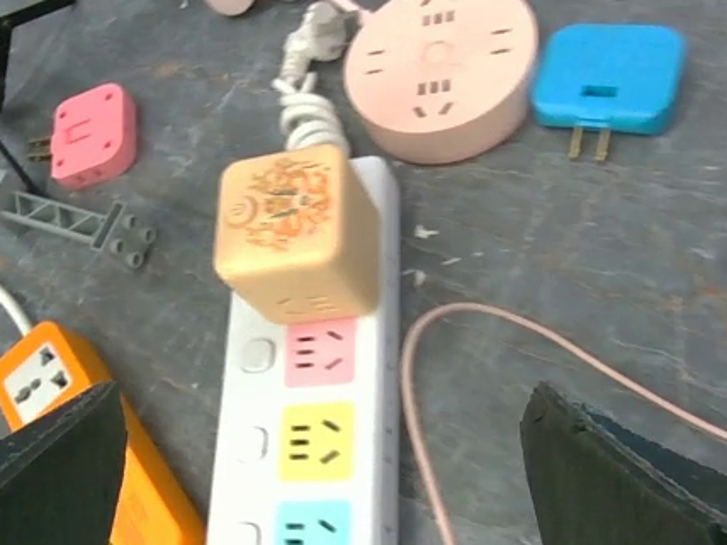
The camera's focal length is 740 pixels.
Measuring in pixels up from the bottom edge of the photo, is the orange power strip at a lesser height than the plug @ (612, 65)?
yes
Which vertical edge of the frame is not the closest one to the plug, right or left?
left
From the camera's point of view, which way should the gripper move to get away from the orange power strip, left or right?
right
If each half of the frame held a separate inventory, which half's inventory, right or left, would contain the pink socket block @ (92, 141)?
left
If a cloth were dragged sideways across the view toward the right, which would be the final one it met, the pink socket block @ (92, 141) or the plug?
the plug
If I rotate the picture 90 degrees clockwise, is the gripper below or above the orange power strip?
below
